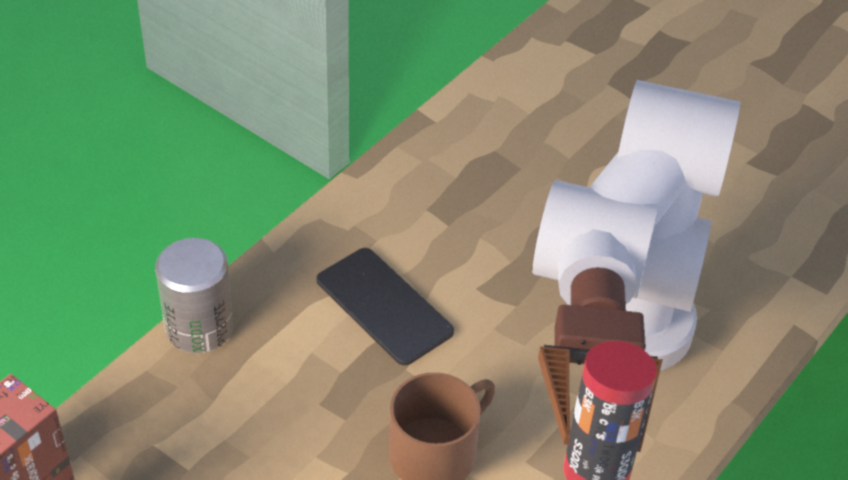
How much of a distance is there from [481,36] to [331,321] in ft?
5.03

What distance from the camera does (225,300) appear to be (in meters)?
1.53

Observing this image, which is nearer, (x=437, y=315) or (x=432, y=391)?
(x=432, y=391)

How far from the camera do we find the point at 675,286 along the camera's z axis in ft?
4.85

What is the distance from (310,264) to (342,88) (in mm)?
998

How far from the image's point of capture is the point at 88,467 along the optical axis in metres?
1.47

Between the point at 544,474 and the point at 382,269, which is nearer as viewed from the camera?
the point at 544,474

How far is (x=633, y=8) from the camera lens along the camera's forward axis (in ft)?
6.52

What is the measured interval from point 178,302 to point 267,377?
12.8 centimetres

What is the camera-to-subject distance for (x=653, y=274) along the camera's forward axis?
147.6cm

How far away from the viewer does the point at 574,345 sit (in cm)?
132.4

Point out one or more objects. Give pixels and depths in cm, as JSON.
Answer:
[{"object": "mug", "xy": [436, 421], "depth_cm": 151.6}]

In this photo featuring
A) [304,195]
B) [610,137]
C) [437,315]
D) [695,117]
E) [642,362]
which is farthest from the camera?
[304,195]

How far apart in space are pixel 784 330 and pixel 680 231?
22.6 centimetres

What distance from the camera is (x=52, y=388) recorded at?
7.881ft

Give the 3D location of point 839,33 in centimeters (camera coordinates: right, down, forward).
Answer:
(55.7, -27.7, 196.6)

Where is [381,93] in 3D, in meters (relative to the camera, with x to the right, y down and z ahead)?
(-0.084, -0.291, 2.908)

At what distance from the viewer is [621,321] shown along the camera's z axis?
1339 mm
